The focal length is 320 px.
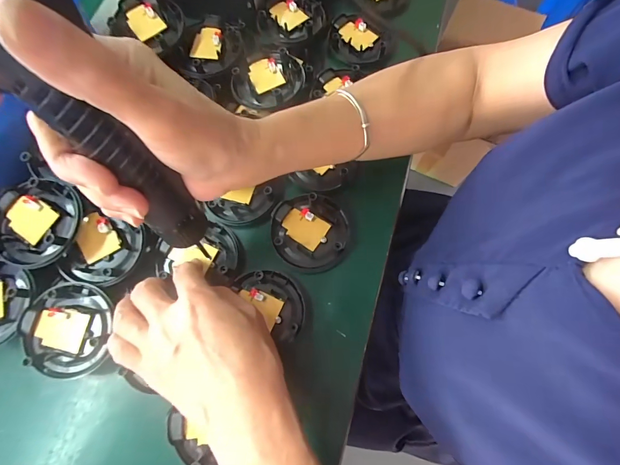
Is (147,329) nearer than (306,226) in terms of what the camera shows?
Yes

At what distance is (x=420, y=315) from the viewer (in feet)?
0.730

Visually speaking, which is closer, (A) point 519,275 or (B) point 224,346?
(A) point 519,275

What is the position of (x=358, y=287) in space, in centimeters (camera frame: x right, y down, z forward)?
(4.2, 4.9, 28.4)

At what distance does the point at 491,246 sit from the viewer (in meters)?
0.188

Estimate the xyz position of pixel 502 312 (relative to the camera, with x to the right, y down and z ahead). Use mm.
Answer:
(98, 41, 164)

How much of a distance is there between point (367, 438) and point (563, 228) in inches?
14.09

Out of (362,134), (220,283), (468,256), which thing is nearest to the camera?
(468,256)

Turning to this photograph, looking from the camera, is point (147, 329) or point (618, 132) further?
point (147, 329)

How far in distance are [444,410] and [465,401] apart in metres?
0.022

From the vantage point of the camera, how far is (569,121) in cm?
17.8

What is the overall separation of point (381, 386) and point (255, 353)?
0.789 feet

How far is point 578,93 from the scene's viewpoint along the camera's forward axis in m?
0.194

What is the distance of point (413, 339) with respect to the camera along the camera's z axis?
0.227 m

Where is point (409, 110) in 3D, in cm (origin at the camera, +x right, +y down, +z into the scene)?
(7.5, -9.2, 24.3)

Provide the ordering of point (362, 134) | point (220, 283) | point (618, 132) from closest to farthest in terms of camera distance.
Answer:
point (618, 132), point (362, 134), point (220, 283)

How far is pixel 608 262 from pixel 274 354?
0.172 m

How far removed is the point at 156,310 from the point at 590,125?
0.889ft

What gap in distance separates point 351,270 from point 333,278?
1.8 cm

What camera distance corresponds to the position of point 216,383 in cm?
18.0

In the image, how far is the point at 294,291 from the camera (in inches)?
10.93

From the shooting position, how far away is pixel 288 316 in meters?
0.269

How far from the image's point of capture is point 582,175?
16.4cm
